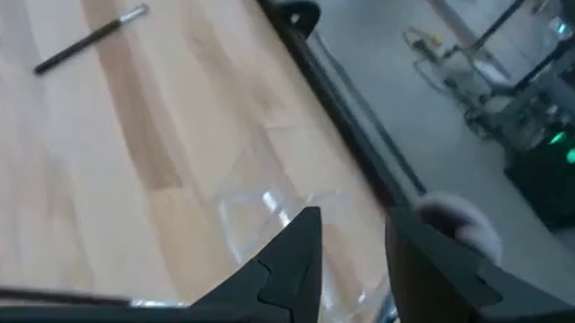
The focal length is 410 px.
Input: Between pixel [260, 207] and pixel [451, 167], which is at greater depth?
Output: pixel [451, 167]
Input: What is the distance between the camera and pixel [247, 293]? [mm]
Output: 63
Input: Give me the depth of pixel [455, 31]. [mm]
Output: 3581
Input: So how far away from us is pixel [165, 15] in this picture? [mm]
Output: 437
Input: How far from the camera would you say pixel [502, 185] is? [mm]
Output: 2399
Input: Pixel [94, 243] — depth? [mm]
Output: 261
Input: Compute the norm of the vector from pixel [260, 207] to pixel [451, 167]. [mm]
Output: 2119
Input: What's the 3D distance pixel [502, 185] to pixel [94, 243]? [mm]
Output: 2564
